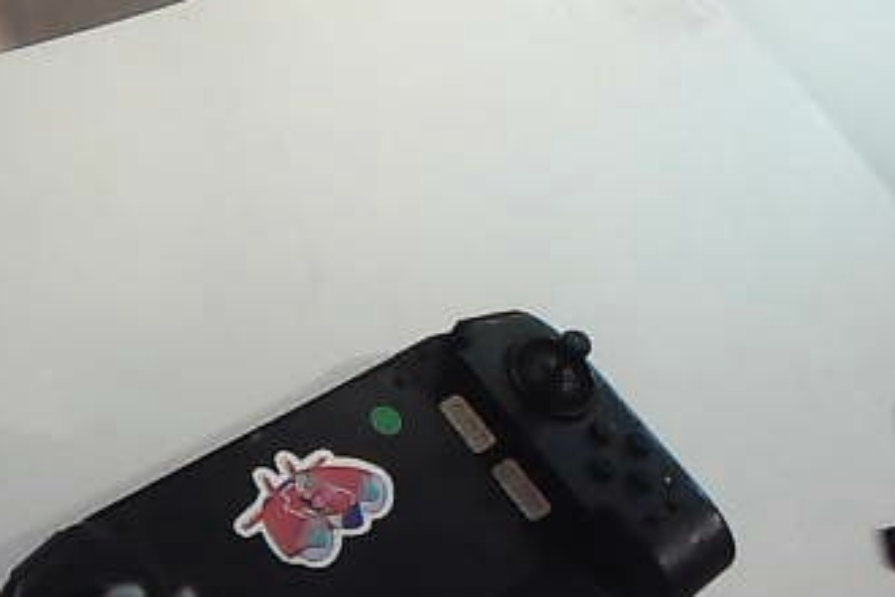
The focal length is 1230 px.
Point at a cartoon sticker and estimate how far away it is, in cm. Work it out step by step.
Location: (321, 497)
Opposite edges: (255, 484), (369, 528)
Apparent size = √((369 - 255)² + (528 - 484)²) = 122 px
True size ≈ 3.6 cm
Distance = focal length · true size / apparent size = 1230 · 3.6 / 122 = 36.3 cm
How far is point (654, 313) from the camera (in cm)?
48.8
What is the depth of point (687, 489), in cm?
39.6
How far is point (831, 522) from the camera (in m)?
0.46
